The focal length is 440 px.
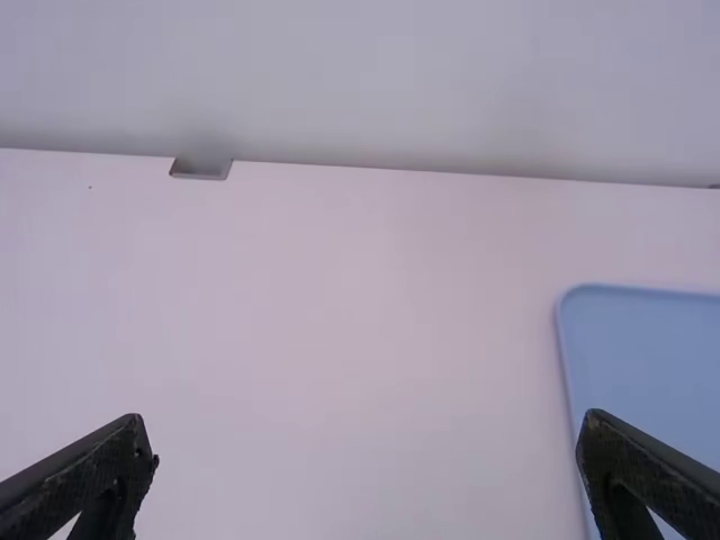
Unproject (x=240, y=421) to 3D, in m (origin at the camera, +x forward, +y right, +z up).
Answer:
(0.332, -0.092, -0.110)

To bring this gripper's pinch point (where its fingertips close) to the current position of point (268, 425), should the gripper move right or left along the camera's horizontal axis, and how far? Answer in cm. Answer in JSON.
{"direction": "left", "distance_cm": 7.1}

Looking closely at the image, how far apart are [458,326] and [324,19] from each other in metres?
0.290

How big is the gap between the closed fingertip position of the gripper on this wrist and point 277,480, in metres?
0.249

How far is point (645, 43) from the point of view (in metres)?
0.376

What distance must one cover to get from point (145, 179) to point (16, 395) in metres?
0.239

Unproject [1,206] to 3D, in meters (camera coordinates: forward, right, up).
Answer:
(0.450, -0.370, 0.071)

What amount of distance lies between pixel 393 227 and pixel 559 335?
180 millimetres

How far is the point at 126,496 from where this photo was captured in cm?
8.6

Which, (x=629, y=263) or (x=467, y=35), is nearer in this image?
(x=467, y=35)

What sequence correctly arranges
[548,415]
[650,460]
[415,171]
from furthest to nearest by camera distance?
[415,171]
[548,415]
[650,460]

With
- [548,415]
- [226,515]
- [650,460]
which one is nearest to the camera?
[650,460]

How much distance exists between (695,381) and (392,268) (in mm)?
264

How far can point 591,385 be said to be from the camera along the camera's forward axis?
1.141 feet

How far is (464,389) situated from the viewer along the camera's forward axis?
0.346 meters

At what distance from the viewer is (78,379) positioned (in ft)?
1.147

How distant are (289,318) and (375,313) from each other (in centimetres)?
7.4

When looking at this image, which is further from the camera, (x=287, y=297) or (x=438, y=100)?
(x=438, y=100)

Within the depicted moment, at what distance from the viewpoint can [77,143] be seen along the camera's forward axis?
51.5 cm

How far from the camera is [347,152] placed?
497 millimetres

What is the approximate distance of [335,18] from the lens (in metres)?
0.379

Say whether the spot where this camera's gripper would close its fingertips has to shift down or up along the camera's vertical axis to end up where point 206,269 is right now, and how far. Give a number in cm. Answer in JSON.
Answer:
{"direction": "up", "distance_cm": 4.0}

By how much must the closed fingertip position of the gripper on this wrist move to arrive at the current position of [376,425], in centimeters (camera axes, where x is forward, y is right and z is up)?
(23.6, 1.0, -7.8)

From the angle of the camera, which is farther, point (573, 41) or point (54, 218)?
point (54, 218)

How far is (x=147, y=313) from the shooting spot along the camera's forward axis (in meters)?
0.382

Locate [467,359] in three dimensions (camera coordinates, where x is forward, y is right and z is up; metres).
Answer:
(0.361, 0.087, -0.069)

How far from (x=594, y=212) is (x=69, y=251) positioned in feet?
1.710
